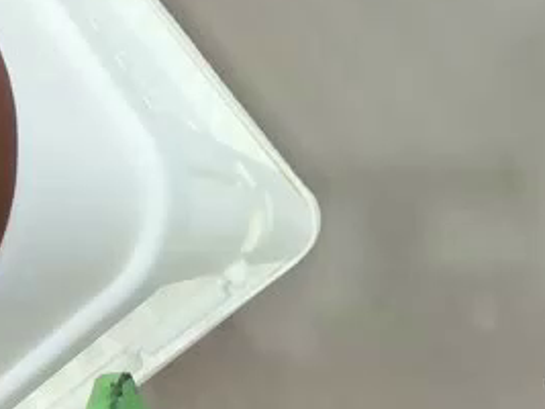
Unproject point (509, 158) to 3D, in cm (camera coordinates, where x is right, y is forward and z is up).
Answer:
(7.8, 23.6, 1.5)

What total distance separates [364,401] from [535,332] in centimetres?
6.2

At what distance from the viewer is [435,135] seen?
0.790 ft

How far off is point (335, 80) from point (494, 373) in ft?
0.367

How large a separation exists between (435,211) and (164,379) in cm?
11.0

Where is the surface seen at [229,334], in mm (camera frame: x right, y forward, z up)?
(-15, 251, -44)

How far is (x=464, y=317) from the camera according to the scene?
23.7 cm

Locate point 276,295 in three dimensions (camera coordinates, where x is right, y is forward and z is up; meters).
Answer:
(0.001, 0.248, -0.031)

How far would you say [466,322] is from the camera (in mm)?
237

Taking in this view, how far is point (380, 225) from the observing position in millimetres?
243

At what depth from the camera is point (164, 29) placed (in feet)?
0.815

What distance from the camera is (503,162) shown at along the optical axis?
236 millimetres

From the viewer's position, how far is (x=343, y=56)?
247 mm

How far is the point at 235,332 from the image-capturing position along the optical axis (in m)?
0.251

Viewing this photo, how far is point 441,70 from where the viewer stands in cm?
24.1
